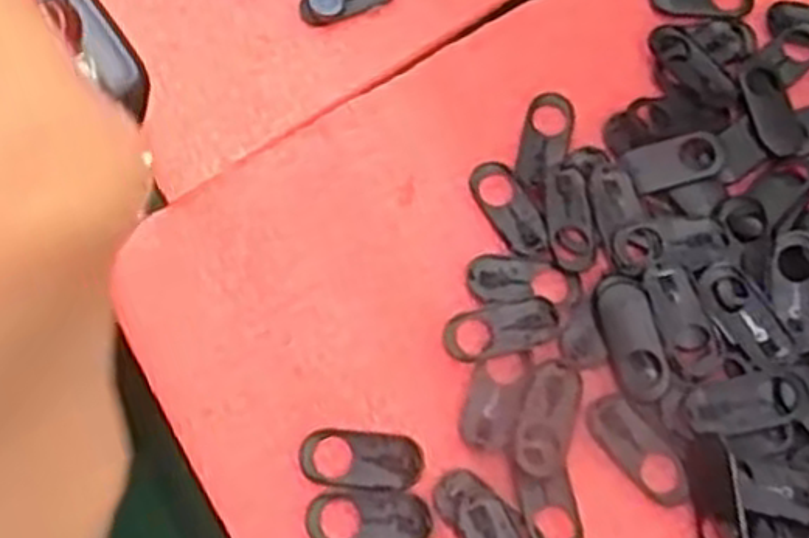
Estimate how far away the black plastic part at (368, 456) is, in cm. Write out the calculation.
Edges: (298, 454), (424, 466)
Physical span ≈ 3.3 cm
Apparent span = √((424 - 298)² + (466 - 454)²) = 127 px
Focal length ≈ 1040 px
Distance = focal length · physical span / apparent span = 1040 · 3.3 / 127 = 27.0 cm
